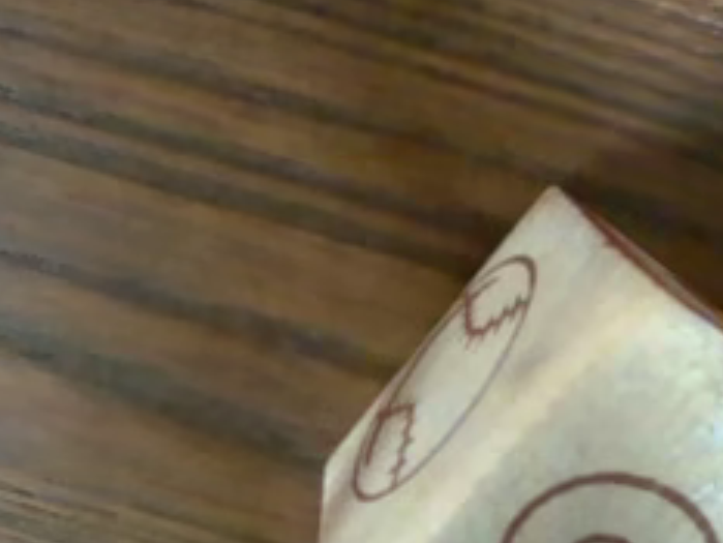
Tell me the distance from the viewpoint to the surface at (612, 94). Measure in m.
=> Close to 0.083 m.
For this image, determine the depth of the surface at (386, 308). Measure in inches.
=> 3.4 in, roughly.
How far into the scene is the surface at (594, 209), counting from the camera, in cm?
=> 8.5 cm, roughly.
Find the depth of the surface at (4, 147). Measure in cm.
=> The surface at (4, 147) sits about 8.4 cm away.
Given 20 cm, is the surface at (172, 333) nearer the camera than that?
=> yes
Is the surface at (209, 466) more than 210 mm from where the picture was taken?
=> no
